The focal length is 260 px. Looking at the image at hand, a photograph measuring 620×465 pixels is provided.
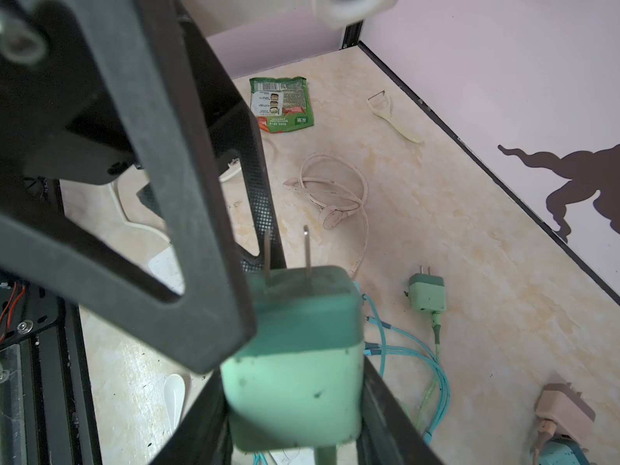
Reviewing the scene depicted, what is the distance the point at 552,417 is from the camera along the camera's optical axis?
335 millimetres

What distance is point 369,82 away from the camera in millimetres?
607

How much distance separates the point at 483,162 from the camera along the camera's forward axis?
22.23 inches

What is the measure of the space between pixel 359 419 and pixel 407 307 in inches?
13.33

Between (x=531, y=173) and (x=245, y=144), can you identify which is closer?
(x=245, y=144)

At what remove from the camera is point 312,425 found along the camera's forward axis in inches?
2.99

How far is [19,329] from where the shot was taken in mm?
299

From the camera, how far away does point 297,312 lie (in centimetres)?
6.9

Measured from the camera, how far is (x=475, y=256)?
0.44 metres

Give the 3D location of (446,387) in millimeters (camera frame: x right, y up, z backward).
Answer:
(170, -181, -347)

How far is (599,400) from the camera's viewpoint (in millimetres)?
373

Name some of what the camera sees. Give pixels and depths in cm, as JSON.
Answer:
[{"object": "green plug", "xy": [295, 362], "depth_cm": 7.1}]

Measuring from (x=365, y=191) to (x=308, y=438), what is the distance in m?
0.42

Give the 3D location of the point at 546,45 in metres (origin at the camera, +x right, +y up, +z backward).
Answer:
(0.368, 0.274, -0.420)

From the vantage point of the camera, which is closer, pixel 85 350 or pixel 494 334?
pixel 85 350

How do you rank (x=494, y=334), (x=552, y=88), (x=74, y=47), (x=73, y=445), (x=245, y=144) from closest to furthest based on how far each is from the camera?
(x=74, y=47) → (x=245, y=144) → (x=73, y=445) → (x=494, y=334) → (x=552, y=88)

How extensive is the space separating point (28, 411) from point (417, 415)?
0.45 metres

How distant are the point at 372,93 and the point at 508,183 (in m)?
0.33
